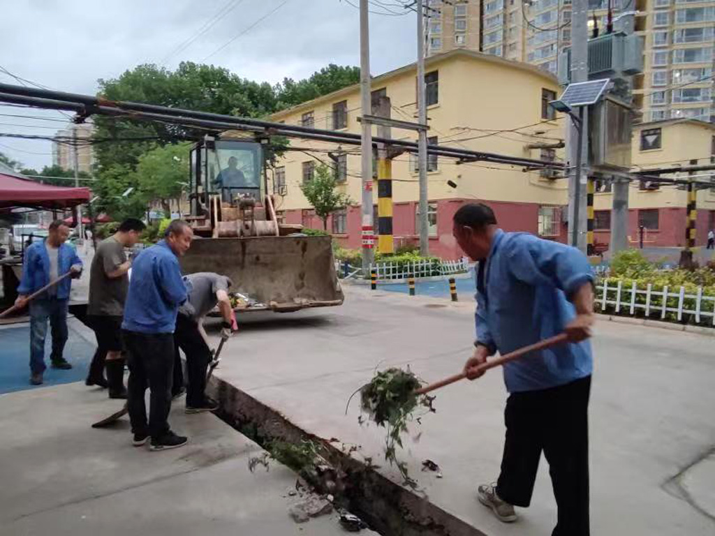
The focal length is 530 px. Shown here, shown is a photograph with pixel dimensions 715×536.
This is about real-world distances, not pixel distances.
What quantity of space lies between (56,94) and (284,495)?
1100cm

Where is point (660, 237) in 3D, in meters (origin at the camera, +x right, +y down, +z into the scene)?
(16.94, -1.70, 29.78)

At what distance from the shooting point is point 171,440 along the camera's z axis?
3.85 m

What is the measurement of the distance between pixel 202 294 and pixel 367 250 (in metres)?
10.8

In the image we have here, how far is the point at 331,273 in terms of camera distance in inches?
348

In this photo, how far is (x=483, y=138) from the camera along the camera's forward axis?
75.9 feet

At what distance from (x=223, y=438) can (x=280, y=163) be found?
30501 mm

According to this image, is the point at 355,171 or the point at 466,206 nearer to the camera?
the point at 466,206

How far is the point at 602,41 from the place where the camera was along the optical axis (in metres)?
9.45

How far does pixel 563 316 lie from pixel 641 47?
9364mm

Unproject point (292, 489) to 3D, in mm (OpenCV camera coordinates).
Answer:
(-397, 1362, 3270)

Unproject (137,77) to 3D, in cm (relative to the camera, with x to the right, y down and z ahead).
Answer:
(-1549, -1338, 3744)

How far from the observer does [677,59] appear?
5912 centimetres

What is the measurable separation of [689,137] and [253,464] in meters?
32.9

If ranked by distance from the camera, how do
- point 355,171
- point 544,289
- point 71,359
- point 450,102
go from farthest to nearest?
point 355,171
point 450,102
point 71,359
point 544,289

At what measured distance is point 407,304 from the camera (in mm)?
11266

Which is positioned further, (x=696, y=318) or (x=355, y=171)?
(x=355, y=171)

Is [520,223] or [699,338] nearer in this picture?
[699,338]

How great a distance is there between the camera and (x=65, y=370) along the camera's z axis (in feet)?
20.1

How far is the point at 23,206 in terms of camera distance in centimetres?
995

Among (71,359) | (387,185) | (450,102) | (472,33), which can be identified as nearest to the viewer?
(71,359)

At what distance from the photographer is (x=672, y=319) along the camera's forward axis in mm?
8203

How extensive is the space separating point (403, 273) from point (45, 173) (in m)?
71.8
